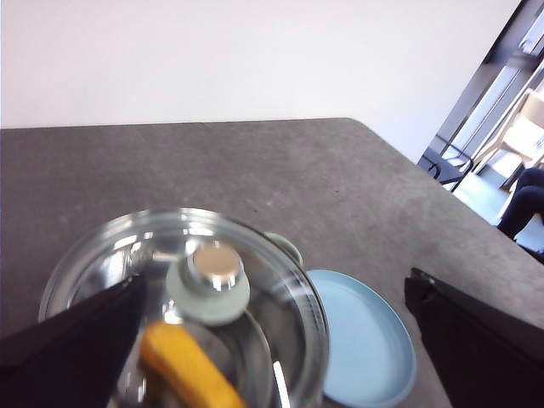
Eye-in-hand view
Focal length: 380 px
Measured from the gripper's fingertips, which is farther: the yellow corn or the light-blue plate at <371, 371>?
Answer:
The light-blue plate
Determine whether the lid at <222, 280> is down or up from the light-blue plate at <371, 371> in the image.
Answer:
Up
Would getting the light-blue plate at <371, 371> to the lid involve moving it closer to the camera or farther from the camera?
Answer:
Closer
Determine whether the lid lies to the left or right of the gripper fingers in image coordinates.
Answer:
Left
